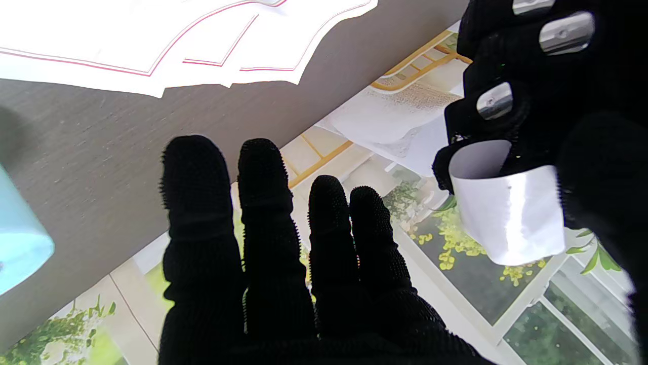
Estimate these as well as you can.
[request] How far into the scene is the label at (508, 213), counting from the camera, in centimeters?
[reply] 8.4
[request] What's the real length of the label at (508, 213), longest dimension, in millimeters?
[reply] 43
